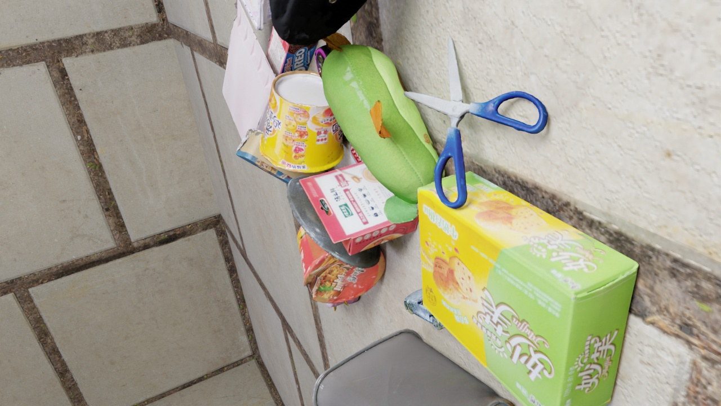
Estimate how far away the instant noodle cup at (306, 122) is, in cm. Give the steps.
Endpoints: (301, 70), (301, 173)
True span ≈ 15.7 cm
Apparent span = 173 - 70 = 103 px
Focal length ≈ 520 px
Distance from the camera = focal length * true span / apparent span = 520 * 15.7 / 103 = 79.3 cm
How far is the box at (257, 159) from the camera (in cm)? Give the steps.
Endpoints: (247, 132), (312, 174)
True span ≈ 14.0 cm
Apparent span = sqrt((312 - 247)^2 + (174 - 132)^2) = 77 px
Distance from the camera = focal length * true span / apparent span = 520 * 14.0 / 77 = 94.5 cm
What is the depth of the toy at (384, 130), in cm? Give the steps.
Endpoints: (325, 40), (417, 214)
True span ≈ 22.1 cm
Apparent span = sqrt((417 - 325)^2 + (214 - 40)^2) = 197 px
Distance from the camera = focal length * true span / apparent span = 520 * 22.1 / 197 = 58.3 cm
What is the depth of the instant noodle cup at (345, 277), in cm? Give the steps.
Endpoints: (296, 238), (385, 267)
True span ≈ 15.7 cm
Apparent span = sqrt((385 - 296)^2 + (267 - 238)^2) = 94 px
Distance from the camera = focal length * true span / apparent span = 520 * 15.7 / 94 = 86.9 cm
